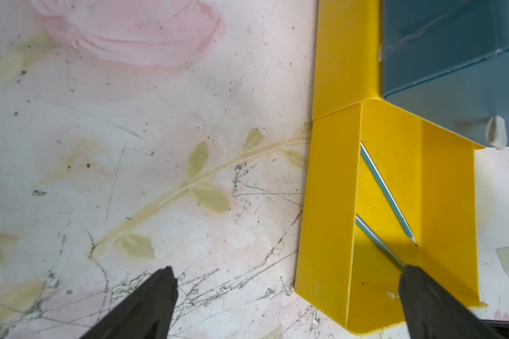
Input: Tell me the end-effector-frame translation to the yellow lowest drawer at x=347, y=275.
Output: 3.7 centimetres right, then 4.9 centimetres down, then 3.9 centimetres forward
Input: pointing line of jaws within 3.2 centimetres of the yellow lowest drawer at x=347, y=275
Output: No
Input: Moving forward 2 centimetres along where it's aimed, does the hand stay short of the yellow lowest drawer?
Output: Yes
